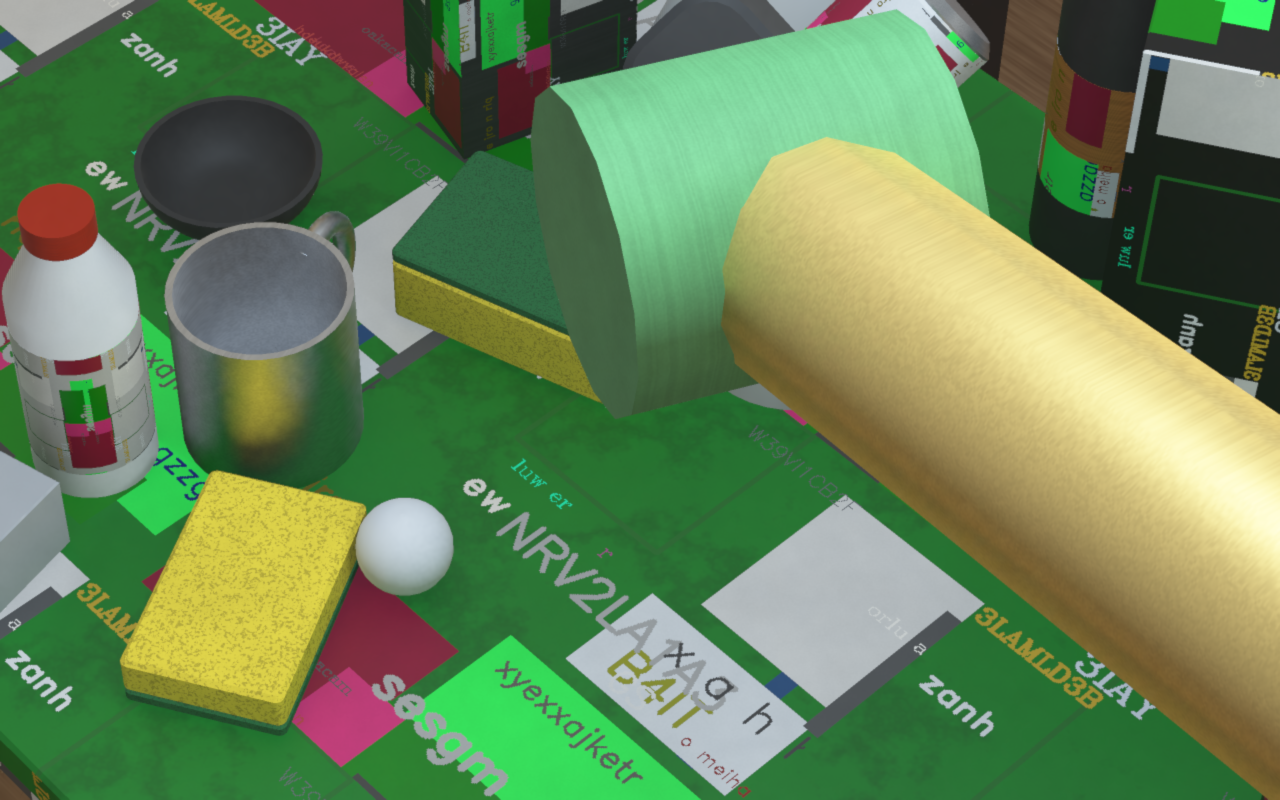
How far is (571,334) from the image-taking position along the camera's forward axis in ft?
3.225

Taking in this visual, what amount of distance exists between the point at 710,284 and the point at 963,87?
2.187ft

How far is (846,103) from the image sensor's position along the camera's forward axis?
0.917 m

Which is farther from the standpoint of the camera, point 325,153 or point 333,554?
point 325,153

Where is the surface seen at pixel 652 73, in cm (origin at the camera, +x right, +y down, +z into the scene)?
(0.4, -9.3, 93.2)

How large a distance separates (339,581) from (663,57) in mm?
341

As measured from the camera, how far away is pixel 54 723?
1.296 metres

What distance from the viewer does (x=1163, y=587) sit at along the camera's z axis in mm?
762

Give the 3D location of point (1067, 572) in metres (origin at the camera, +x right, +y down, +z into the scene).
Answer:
(0.103, 0.042, 0.791)

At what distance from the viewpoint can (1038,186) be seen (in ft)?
4.778

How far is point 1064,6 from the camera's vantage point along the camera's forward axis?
1.379 metres

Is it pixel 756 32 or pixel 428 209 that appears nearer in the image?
pixel 756 32

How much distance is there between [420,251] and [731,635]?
223 mm

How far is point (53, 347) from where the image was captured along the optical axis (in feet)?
4.272

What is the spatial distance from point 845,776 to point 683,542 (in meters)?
0.133

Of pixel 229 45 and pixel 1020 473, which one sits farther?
pixel 229 45

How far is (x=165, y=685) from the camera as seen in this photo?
4.225 ft
